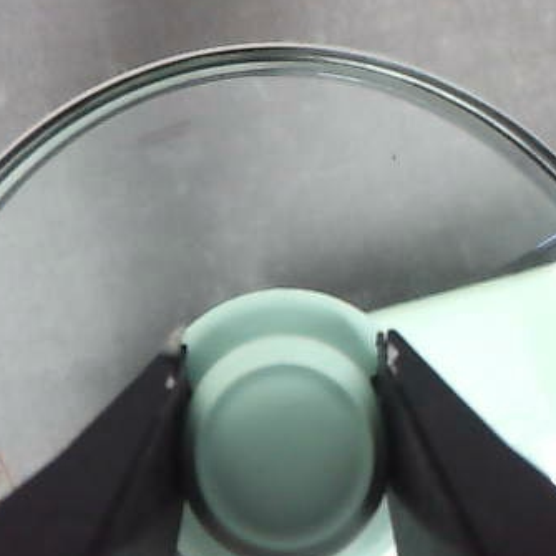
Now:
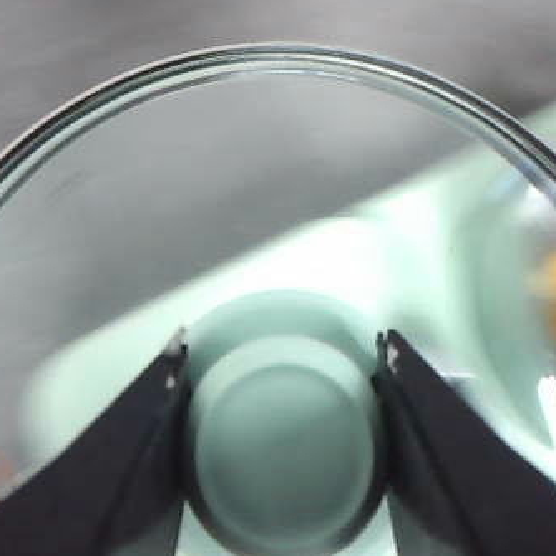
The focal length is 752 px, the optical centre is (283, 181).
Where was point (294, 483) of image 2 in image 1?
moved
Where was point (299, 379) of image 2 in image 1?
moved
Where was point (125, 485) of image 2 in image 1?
on the gripper
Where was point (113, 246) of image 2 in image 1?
[332, 235]
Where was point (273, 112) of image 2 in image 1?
hidden
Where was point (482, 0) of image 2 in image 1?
out of view
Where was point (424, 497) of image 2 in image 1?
on the gripper
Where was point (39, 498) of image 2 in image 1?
on the gripper
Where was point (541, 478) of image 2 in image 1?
on the gripper
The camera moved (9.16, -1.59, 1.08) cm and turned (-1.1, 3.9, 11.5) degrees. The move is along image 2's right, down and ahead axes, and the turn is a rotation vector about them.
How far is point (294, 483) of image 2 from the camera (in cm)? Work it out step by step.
In image 1: it moved, so can't triangulate
Estimated depth ≈ 9.8 cm
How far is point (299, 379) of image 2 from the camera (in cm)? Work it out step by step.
In image 1: it moved, so can't triangulate
Estimated depth ≈ 10.2 cm
